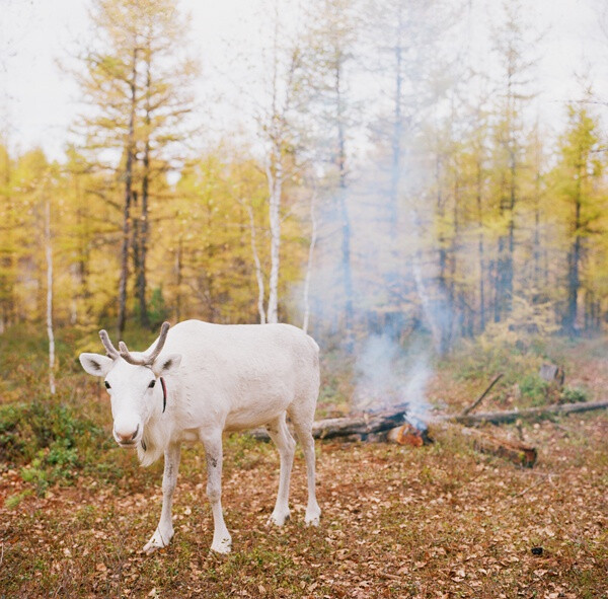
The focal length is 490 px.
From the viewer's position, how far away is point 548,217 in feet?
76.4

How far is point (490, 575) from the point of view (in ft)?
14.9

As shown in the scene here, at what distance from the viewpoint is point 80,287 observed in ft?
70.4

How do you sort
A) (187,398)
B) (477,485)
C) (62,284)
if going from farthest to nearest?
(62,284)
(477,485)
(187,398)

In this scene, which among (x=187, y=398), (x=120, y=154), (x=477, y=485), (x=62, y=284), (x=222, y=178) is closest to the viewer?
(x=187, y=398)

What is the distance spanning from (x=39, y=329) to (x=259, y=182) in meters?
11.6

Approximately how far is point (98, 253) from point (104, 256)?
1.02m

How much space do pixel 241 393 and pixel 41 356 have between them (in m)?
14.6

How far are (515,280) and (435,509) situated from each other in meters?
19.3

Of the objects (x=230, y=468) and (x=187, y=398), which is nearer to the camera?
(x=187, y=398)

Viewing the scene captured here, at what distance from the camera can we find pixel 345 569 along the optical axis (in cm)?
479

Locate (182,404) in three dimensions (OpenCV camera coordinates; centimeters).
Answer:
(-124, 107, 504)

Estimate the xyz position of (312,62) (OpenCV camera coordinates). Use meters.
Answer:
(0.24, -6.61, 13.79)

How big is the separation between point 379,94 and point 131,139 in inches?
372

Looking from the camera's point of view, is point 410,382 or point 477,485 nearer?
point 477,485

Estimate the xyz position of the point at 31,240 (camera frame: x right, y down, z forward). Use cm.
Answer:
(-1088, -235, 1977)

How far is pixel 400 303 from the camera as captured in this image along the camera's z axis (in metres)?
20.5

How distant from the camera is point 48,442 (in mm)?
8227

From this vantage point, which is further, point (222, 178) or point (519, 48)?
point (519, 48)

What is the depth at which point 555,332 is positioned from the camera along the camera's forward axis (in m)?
26.0

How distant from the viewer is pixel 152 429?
4.75 m

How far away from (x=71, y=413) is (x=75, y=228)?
41.3 feet

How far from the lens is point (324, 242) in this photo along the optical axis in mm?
21703
